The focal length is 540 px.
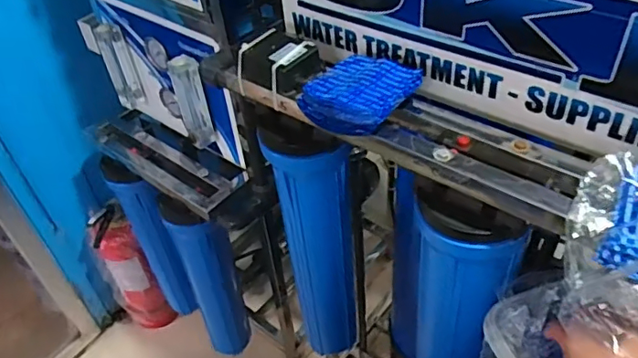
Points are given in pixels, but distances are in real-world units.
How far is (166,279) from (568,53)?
1158mm

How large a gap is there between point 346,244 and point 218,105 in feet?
1.10

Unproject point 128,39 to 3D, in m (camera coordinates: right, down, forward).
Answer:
(-0.357, -0.261, 1.014)

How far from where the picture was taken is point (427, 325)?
745 mm

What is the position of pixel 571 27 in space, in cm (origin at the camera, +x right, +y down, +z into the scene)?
(23.3, -13.9, 49.7)

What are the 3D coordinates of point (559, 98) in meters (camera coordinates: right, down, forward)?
(0.242, -0.081, 0.543)

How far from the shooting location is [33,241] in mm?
1306

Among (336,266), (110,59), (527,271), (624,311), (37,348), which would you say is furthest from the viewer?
(37,348)

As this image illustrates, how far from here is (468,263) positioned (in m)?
0.63

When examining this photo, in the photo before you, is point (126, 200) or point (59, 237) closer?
point (126, 200)

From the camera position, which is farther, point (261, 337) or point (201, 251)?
point (261, 337)

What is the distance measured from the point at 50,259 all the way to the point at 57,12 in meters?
0.61

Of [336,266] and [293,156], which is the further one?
[336,266]

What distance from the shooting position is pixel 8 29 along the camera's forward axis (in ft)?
3.57

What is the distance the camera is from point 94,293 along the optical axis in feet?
4.98

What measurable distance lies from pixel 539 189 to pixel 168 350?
140.8 cm

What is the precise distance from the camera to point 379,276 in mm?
1661

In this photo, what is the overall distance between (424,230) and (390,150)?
0.11 metres

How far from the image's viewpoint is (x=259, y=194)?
1001 mm

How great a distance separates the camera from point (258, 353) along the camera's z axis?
1.54 m

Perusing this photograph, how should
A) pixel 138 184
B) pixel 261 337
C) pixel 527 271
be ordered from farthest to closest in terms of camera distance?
pixel 261 337 → pixel 138 184 → pixel 527 271

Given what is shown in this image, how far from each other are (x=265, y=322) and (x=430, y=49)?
1.11 m

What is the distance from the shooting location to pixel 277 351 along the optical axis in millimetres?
1532
